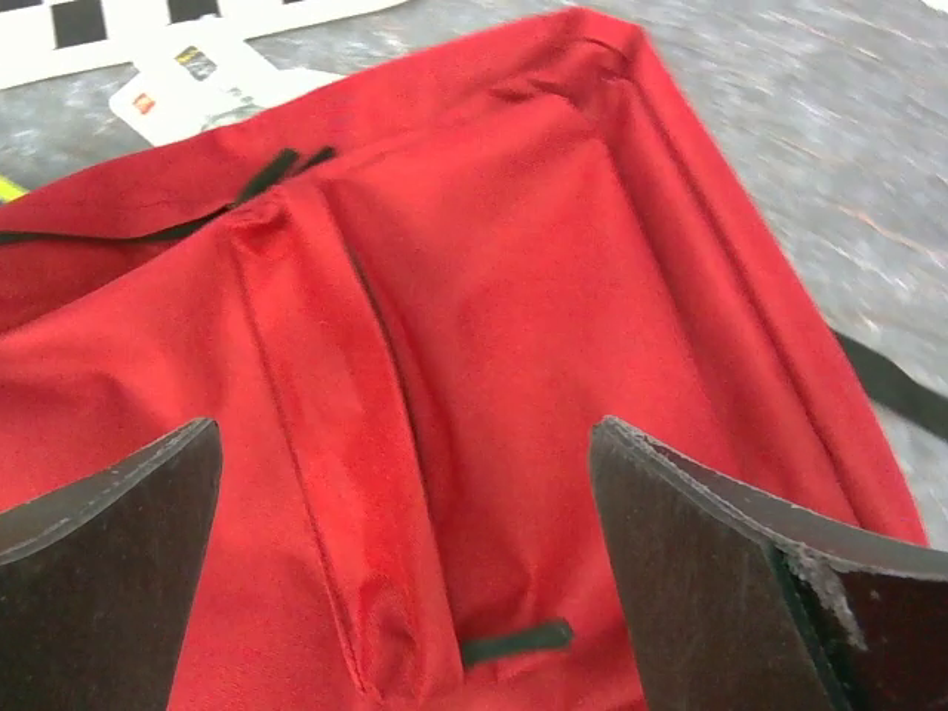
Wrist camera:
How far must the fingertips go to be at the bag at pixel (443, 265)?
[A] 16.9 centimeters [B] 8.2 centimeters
[A]
